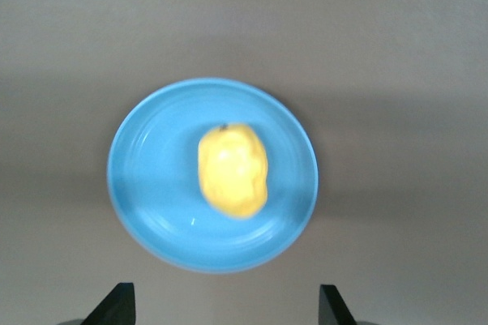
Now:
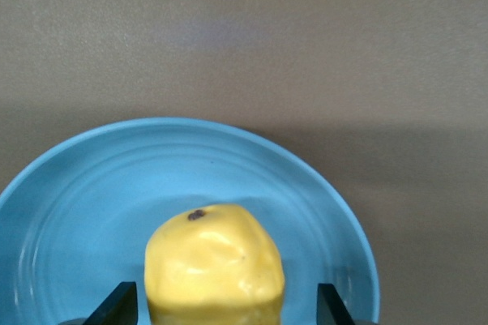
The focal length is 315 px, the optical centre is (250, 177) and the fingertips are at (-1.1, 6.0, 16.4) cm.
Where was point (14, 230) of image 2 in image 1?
[126, 139]
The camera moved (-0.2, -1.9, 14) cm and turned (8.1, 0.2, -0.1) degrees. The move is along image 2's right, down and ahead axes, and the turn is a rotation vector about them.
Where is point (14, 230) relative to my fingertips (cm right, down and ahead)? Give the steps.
In image 1: (126, 139)
Lens distortion: small
Corrected for the turn = (126, 139) rotated by (-8.1, -0.2, 0.1) degrees = (126, 183)
Disparity in x = 126 - 14 = 112 px
Pixels from centre = 126 - 250 = -124 px
Depth = (focal length * move right - pixels from centre * move ahead) / disparity = (315 * (-0.2) - (-124) * 14) / 112 = (-63 - (-1736)) / 112 = 1673 / 112 = 14.9 cm
Right of the camera ≈ -11.3 cm
Down from the camera ≈ 2.6 cm
From the fingertips = (right, down, depth) - fingertips = (-11.3, 2.6, 14.9) - (-1.1, 6.0, 16.4) = (-10.2, -3.4, -1.5) cm
If I closed now, would that point be between the fingertips? no
